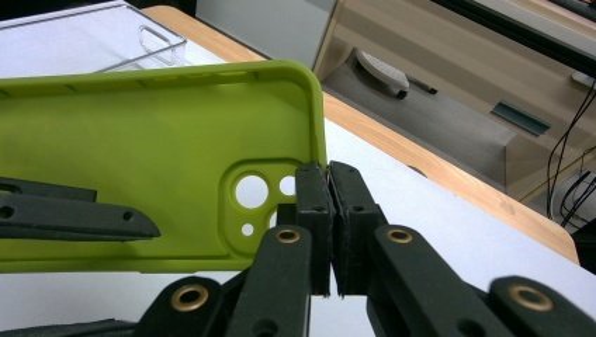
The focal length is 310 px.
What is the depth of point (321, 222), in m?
0.070
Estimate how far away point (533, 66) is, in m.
1.140
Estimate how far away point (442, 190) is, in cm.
40.9
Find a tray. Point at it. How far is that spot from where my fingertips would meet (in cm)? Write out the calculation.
Where the fingertips would meet: pixel (321, 186), depth ~ 11.2 cm
Tray: pixel (189, 139), depth ~ 10.5 cm
Ahead = object depth - fingertip depth = 10.5 - 11.2 = -0.7 cm
Right of the fingertips ~ -4.6 cm
Down from the fingertips ~ -1.6 cm
Distance = sqrt(ahead**2 + right**2 + down**2) = sqrt((-0.7)**2 + (-4.6)**2 + (-1.6)**2) = 4.9 cm
